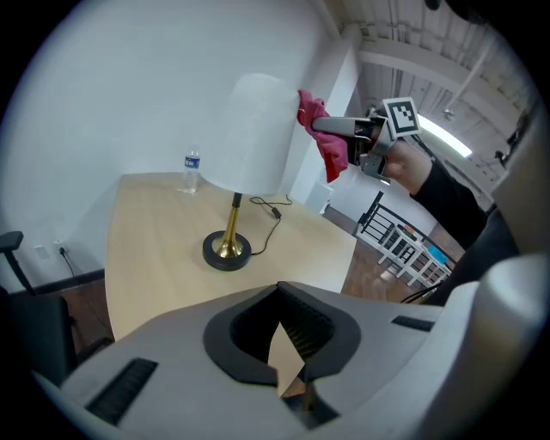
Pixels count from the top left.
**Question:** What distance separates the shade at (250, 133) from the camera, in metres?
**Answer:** 0.162m.

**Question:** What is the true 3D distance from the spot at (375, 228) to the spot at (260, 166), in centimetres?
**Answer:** 412.3cm.

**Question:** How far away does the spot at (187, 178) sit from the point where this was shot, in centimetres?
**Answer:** 49.7cm.

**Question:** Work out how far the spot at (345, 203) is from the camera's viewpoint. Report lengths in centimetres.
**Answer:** 516.1cm.

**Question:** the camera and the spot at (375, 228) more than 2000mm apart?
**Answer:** Yep.

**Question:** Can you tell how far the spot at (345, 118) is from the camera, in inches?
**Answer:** 6.7in.

